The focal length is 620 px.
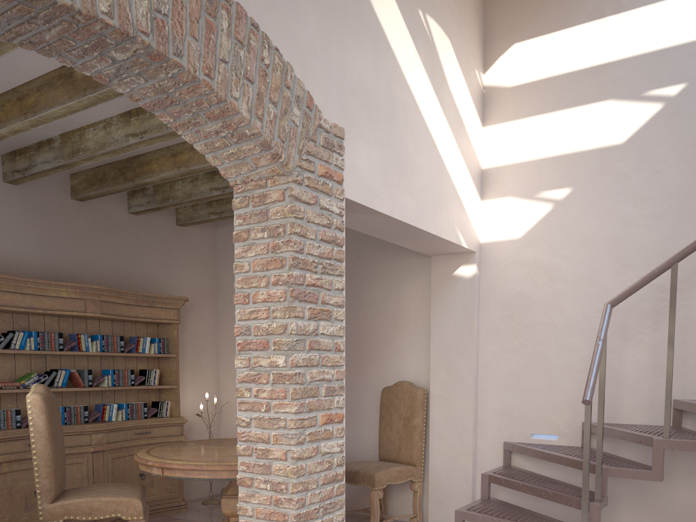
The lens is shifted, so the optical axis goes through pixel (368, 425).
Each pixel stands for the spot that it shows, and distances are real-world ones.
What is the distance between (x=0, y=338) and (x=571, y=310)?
13.6 ft

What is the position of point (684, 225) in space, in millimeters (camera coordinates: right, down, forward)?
(2089, -1323, 4083)

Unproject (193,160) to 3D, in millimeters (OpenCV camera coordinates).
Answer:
(-1209, -1829, 4244)

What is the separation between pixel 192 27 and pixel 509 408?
3341 mm

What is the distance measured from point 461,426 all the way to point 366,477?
2.88 feet

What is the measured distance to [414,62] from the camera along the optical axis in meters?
3.82

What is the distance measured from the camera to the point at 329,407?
10.6 feet

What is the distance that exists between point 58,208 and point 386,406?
3.09m

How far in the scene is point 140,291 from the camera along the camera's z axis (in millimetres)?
5620

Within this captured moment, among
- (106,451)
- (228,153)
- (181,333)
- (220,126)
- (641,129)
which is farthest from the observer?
(181,333)

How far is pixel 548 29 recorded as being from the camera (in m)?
4.45

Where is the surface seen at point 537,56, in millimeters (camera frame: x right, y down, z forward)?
(1237, -2698, 4506)

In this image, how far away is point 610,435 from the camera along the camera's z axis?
4.04 metres

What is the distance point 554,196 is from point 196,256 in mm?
3491

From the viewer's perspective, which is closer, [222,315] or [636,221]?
[636,221]

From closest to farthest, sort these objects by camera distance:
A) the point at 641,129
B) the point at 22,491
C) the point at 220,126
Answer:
the point at 220,126 < the point at 641,129 < the point at 22,491

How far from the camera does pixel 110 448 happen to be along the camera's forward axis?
16.6 ft

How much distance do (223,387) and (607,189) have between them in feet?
13.3

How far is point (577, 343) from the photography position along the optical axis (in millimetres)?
4508

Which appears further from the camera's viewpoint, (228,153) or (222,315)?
(222,315)

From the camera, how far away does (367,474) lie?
4.78m

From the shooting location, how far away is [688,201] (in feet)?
13.3

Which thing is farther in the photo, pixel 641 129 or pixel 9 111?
pixel 641 129
